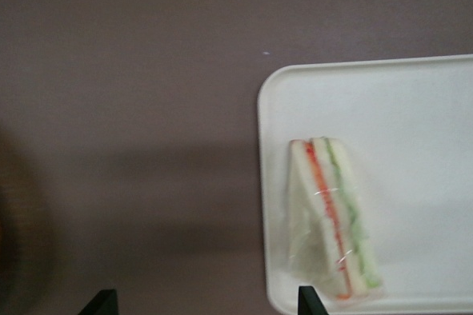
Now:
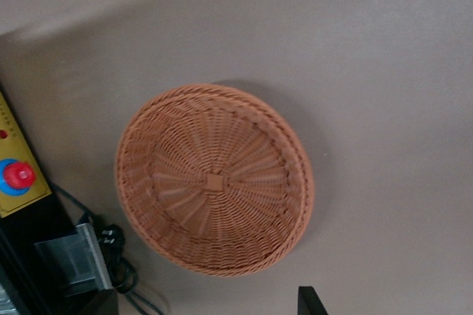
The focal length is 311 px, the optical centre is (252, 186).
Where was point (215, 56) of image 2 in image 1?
out of view
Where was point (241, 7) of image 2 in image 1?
out of view
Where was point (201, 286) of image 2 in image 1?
out of view
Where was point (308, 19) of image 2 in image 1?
[11, 35]
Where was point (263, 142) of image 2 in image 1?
out of view
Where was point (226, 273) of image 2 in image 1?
out of view
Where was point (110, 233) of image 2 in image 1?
out of view
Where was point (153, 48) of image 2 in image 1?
out of view
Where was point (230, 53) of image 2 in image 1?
out of view
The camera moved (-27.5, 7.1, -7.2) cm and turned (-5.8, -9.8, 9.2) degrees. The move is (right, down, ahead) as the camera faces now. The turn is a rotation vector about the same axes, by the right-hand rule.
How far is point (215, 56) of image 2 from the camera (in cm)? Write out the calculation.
Same point in image 1: out of view, so can't triangulate
Estimated depth: about 42.9 cm
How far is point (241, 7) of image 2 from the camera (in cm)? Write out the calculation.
Same point in image 1: out of view, so can't triangulate
Estimated depth: about 40.3 cm
